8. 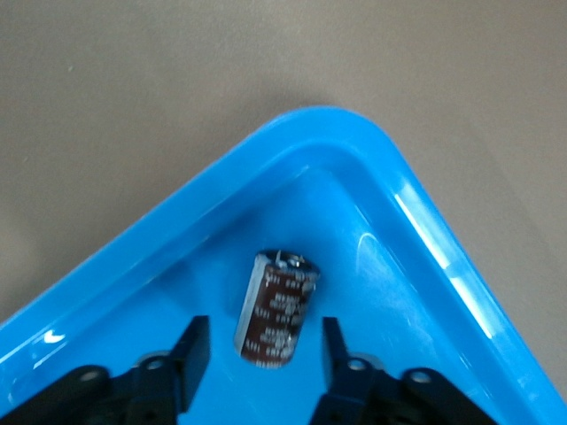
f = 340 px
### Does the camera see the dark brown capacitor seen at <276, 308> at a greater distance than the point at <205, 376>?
No.

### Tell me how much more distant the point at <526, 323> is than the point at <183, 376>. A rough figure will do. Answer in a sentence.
Along the depth axis, the point at <526, 323> lies beyond the point at <183, 376> by 0.05 m.

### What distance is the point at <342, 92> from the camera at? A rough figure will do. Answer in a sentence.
In camera coordinates, the point at <342, 92> has a depth of 0.16 m.

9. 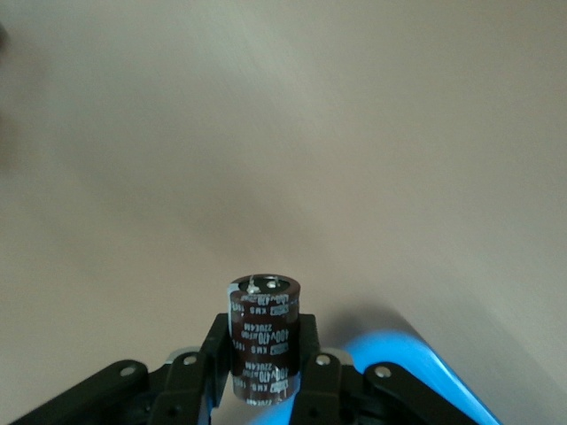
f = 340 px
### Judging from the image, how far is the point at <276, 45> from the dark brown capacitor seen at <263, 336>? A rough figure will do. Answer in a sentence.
In the real scene, the point at <276, 45> and the dark brown capacitor seen at <263, 336> are separated by 0.20 m, point to point.

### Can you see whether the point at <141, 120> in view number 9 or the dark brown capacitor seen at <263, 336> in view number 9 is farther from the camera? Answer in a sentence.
Between the point at <141, 120> in view number 9 and the dark brown capacitor seen at <263, 336> in view number 9, the greater distance from the camera belongs to the point at <141, 120> in view number 9.

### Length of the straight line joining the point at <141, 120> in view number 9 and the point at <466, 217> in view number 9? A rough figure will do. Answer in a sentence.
A string stretched from the point at <141, 120> in view number 9 to the point at <466, 217> in view number 9 would measure 0.25 m.

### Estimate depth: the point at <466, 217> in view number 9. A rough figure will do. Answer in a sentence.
The point at <466, 217> in view number 9 has a depth from the camera of 0.23 m.

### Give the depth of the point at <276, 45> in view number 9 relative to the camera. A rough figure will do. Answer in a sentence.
The depth of the point at <276, 45> in view number 9 is 0.25 m.

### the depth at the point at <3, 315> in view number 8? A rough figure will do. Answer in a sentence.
Seen from the camera, the point at <3, 315> in view number 8 lies at a depth of 0.18 m.

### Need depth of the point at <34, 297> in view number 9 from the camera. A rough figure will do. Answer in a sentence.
The point at <34, 297> in view number 9 sits 0.29 m from the camera.

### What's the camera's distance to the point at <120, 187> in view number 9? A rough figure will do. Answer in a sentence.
The estimated depth of the point at <120, 187> in view number 9 from the camera is 0.27 m.

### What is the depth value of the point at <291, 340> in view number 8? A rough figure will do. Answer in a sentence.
Relative to the camera, the point at <291, 340> in view number 8 sits at a depth of 0.15 m.

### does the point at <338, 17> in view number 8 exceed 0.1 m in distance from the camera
Yes.

